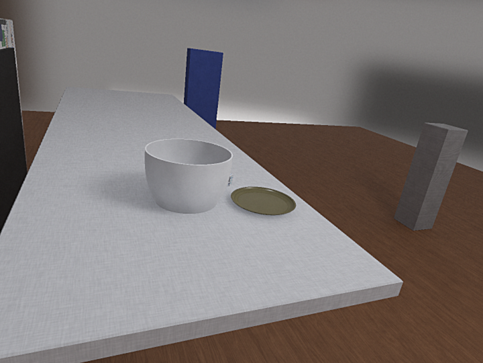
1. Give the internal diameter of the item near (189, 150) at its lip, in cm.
15.8 centimeters
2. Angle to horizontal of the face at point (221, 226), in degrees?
0°
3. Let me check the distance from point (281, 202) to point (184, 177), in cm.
23.8 centimeters
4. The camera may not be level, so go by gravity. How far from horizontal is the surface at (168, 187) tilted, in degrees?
82°
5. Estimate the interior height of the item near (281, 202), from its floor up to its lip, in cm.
0.7 centimeters
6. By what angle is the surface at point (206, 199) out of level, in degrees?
74°
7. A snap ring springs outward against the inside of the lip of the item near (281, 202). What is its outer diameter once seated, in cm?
12.9 centimeters
